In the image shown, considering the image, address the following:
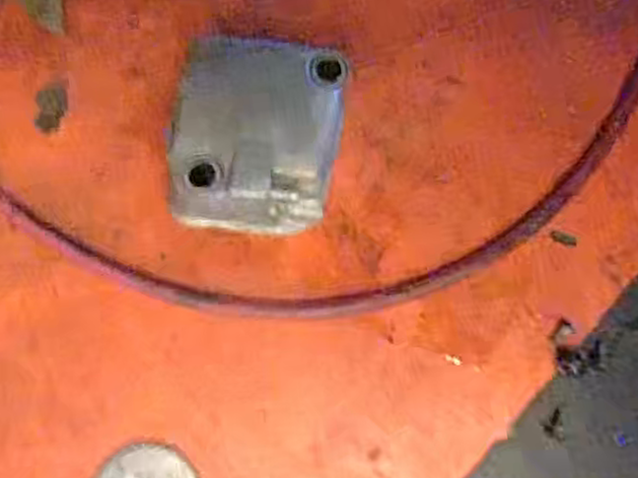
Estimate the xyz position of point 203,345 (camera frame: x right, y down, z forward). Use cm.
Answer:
(-6.9, 6.1, 42.8)

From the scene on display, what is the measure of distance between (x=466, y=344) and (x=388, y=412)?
0.060 m

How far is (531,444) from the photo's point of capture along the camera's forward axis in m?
0.431

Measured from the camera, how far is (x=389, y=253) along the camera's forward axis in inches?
17.47

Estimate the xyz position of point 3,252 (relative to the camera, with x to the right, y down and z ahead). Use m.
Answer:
(-0.197, 0.008, 0.437)

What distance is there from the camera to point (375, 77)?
46.9 cm

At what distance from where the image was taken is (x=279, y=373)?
16.95 inches

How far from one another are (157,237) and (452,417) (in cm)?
20.1

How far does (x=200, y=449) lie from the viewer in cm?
41.7

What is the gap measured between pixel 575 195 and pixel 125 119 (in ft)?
0.946

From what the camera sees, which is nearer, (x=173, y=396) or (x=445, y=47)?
(x=173, y=396)

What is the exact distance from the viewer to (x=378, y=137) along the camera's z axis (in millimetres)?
462

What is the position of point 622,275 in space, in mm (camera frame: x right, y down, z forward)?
(180, 19, 453)

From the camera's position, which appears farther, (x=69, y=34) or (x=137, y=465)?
(x=69, y=34)

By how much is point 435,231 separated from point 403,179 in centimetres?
3.7

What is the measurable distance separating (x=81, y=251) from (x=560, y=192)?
298 mm

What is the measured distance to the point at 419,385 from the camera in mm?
433

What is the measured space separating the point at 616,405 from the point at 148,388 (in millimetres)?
267

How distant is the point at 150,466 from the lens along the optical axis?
41.2 centimetres

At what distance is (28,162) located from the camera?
0.450 metres

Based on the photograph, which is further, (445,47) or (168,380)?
(445,47)
